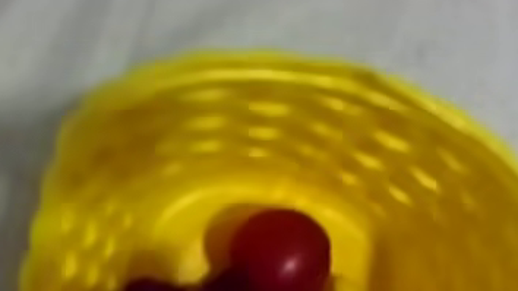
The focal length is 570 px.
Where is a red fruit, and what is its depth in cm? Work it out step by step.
Position in the image: (280, 256)
Opposite edges: (233, 235), (323, 280)
Size in the image = √((323 − 233)² + (280 − 235)²) = 101 px
Actual size ≈ 4.9 cm
Distance = focal length × actual size / size in the image = 570 × 4.9 / 101 = 27.7 cm
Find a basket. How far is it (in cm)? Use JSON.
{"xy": [419, 186], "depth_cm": 23.8}
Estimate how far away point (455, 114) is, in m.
0.200
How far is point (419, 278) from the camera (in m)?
0.255
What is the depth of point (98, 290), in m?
0.245
